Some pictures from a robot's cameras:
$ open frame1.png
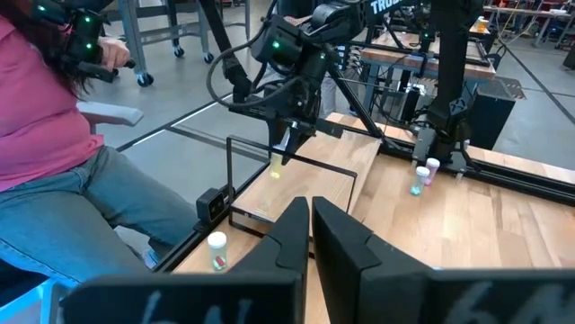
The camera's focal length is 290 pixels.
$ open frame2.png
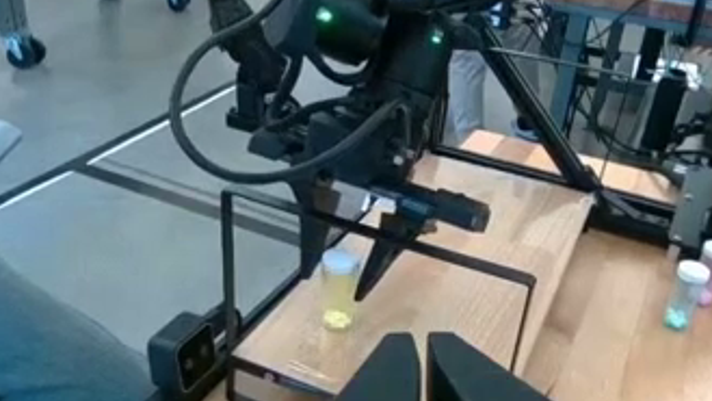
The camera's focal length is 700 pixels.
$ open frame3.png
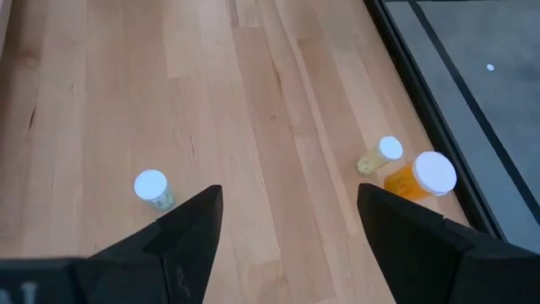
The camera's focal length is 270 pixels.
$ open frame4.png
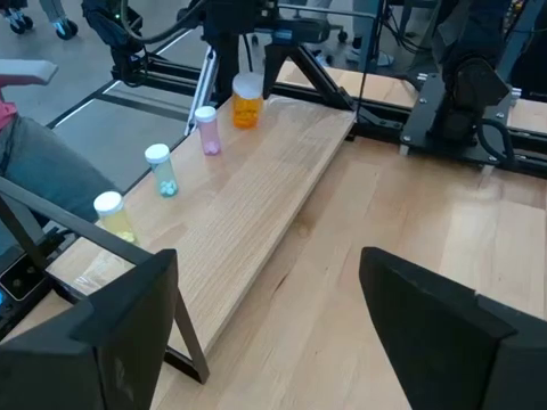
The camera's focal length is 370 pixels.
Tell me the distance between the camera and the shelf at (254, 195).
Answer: ~43.6 centimetres
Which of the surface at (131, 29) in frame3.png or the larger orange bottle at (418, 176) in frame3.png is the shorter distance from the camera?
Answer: the larger orange bottle at (418, 176) in frame3.png
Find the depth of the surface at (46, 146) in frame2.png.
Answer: ~293.6 centimetres
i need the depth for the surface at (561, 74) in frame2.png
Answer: ~260.3 centimetres
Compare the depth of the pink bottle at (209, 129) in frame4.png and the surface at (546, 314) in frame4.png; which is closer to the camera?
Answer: the surface at (546, 314) in frame4.png
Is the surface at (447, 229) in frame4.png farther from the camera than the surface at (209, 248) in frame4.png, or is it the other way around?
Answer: the surface at (447, 229) in frame4.png
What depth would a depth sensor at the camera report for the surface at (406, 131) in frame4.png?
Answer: ~54.2 centimetres
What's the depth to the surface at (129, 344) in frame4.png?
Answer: ~6.6 centimetres
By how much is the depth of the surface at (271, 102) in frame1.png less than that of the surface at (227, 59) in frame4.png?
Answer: 10.5 centimetres
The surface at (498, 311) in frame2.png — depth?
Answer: ~57.4 centimetres
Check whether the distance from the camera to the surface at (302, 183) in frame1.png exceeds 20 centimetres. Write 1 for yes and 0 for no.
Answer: 1
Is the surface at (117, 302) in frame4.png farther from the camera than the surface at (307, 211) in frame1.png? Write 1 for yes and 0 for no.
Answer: 0
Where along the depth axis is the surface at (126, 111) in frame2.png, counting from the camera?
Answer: ~329.4 centimetres
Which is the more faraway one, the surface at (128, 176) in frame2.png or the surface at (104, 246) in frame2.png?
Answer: the surface at (128, 176) in frame2.png
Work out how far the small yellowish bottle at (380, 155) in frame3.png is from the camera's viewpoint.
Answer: ~29.4 centimetres
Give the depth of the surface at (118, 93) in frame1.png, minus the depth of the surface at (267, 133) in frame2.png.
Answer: 283.8 centimetres
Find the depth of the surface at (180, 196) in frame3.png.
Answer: ~29.2 centimetres
